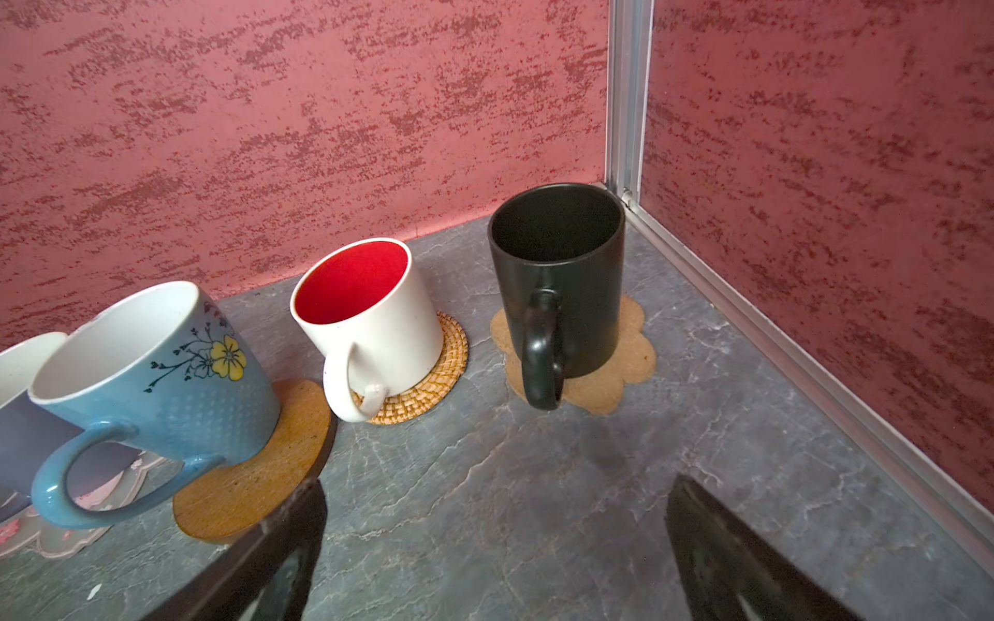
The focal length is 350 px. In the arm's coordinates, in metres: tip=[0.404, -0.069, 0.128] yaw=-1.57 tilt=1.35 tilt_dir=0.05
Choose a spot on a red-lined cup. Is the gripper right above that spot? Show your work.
Red-lined cup: pixel (364, 287)
Going straight down, the gripper lands at: (543, 611)
Error right in the image ≈ -0.114 m
Error up in the image ≈ 0.180 m
Image right, in the arm's axes = (cos(yaw), sin(yaw)) = (cos(-1.57), sin(-1.57)) = (0.001, -1.000)
Image up, in the arm's axes = (-sin(yaw), cos(yaw)) = (1.000, 0.001)
Move = error right * image right + error up * image up = -0.114 * (0.001, -1.000) + 0.180 * (1.000, 0.001) = (0.180, 0.114) m
Target = tip + move = (0.404, -0.069) + (0.180, 0.114) = (0.584, 0.045) m
Length of the move = sqrt(0.180^2 + 0.114^2) = 0.213 m
Lined up (within 0.02 m)? 0.213 >= 0.02, so no
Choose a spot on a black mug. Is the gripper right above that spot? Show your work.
Black mug: pixel (557, 229)
Going straight down, the gripper lands at: (543, 611)
Error right in the image ≈ 0.040 m
Error up in the image ≈ 0.183 m
Image right, in the arm's axes = (cos(yaw), sin(yaw)) = (cos(-1.57), sin(-1.57)) = (0.001, -1.000)
Image up, in the arm's axes = (-sin(yaw), cos(yaw)) = (1.000, 0.001)
Move = error right * image right + error up * image up = 0.040 * (0.001, -1.000) + 0.183 * (1.000, 0.001) = (0.183, -0.040) m
Target = tip + move = (0.404, -0.069) + (0.183, -0.040) = (0.587, -0.109) m
Length of the move = sqrt(0.183^2 + (-0.040)^2) = 0.187 m
Lined up (within 0.02 m)? 0.187 >= 0.02, so no
